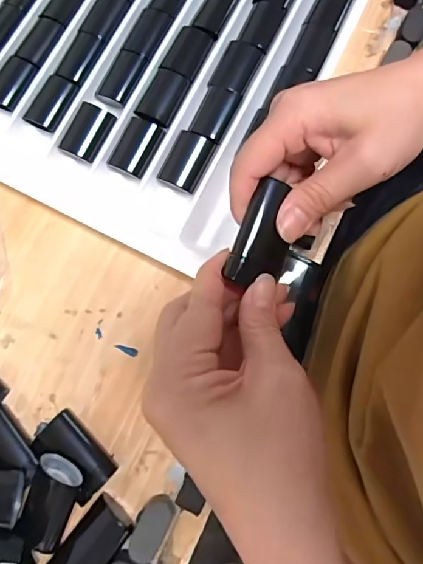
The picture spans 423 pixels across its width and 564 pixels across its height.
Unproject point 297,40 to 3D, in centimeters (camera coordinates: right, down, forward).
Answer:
(7.6, -21.3, 39.2)

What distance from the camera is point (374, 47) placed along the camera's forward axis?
1.319 ft

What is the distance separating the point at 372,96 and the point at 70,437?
311mm

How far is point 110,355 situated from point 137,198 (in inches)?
4.93

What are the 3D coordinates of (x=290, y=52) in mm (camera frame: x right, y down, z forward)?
(70, -201, 391)

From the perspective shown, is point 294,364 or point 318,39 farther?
point 318,39

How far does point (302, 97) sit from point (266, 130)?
24 mm

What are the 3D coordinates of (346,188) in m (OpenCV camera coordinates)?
(0.069, -0.048, 0.241)

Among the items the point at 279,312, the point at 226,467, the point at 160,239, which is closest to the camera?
the point at 226,467

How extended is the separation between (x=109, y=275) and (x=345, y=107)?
0.796 ft

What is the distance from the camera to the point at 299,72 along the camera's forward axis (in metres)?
0.39

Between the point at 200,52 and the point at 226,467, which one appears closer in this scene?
the point at 226,467

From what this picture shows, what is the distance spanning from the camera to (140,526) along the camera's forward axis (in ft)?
1.21

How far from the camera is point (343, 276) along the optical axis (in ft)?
1.31

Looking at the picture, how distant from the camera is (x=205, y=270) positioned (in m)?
0.25

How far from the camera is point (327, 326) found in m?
0.40

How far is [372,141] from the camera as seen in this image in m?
0.23

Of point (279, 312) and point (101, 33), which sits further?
point (101, 33)

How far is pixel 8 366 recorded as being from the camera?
1.312 feet

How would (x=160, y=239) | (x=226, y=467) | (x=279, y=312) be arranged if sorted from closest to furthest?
(x=226, y=467)
(x=279, y=312)
(x=160, y=239)

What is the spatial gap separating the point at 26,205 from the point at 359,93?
11.76 inches

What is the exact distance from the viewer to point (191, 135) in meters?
0.39

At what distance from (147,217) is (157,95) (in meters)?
0.11
